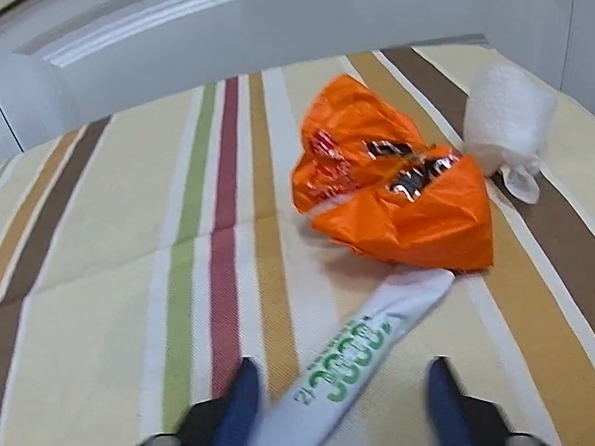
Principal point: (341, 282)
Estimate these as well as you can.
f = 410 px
Operator: Please state where the white tissue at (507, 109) is relative to the camera as three numbers (x, y, z) in cm, using axes x right, y down, z forward.
Robot: (7.6, -7.4, 17.1)
